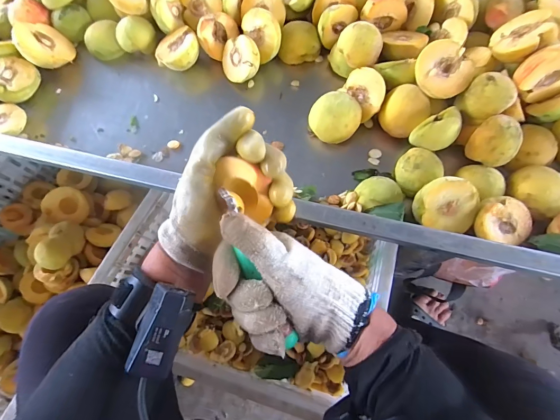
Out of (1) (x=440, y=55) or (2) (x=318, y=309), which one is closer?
(2) (x=318, y=309)

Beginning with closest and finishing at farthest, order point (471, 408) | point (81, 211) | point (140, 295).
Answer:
1. point (471, 408)
2. point (140, 295)
3. point (81, 211)

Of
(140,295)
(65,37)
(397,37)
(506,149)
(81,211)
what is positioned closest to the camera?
(140,295)

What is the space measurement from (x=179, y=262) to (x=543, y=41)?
46.3 centimetres

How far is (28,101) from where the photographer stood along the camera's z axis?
483mm

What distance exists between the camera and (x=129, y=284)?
0.287 m

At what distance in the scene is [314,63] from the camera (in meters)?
0.483

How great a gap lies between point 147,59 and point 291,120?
249mm

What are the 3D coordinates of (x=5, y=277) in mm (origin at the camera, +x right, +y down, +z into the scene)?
(-574, 141, 687)

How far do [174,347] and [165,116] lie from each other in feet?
1.062

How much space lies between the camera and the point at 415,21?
0.460 metres

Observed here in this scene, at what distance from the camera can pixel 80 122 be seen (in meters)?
0.468

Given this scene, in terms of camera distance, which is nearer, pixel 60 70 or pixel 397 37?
pixel 397 37

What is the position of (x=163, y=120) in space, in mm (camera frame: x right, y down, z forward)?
(-163, -125, 460)

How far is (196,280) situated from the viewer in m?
0.301

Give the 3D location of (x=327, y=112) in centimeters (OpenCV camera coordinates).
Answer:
(5.8, -12.1, 40.5)

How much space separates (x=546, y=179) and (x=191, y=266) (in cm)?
38.6

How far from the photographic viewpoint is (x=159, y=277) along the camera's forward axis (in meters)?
0.289

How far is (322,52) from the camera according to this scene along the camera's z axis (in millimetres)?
478

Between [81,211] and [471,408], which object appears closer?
[471,408]

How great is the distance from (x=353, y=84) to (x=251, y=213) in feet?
0.817

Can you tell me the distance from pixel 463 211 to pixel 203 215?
27.5cm

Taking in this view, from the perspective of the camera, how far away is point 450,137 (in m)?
0.380
